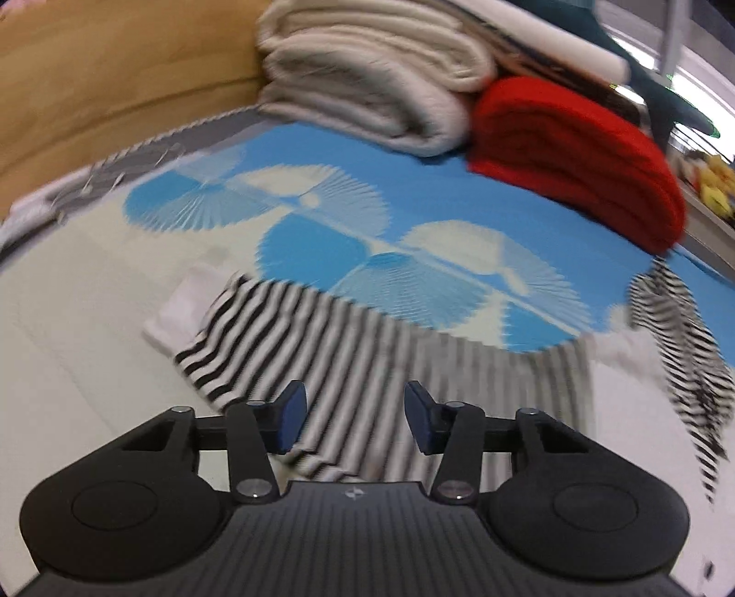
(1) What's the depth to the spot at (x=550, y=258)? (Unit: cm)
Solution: ~47.0 centimeters
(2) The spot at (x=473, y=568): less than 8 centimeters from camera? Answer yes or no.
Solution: Yes
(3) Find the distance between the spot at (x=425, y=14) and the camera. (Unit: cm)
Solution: ~53.7 centimeters
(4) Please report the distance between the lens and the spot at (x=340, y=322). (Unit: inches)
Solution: ~12.0 inches
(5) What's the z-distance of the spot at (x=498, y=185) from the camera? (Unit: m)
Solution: ~0.647 meters
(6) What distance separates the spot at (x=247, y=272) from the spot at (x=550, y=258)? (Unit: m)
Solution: ~0.436 meters
